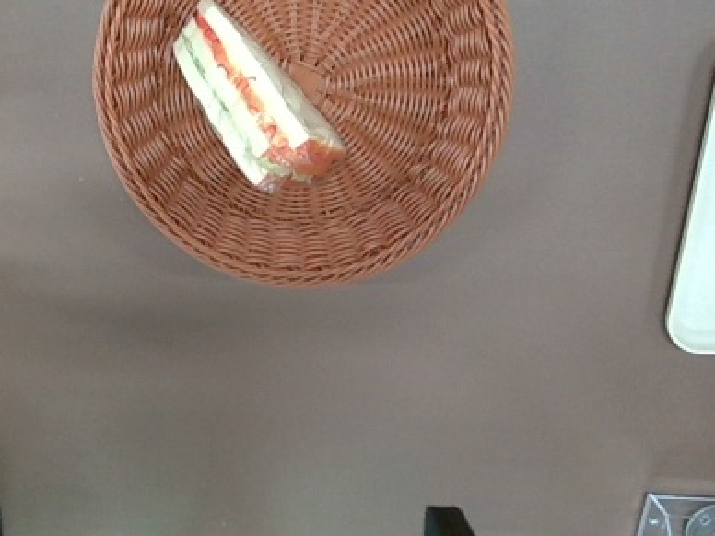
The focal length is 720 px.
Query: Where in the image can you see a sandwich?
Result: (253, 98)
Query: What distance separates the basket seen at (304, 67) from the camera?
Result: 20.8 inches.
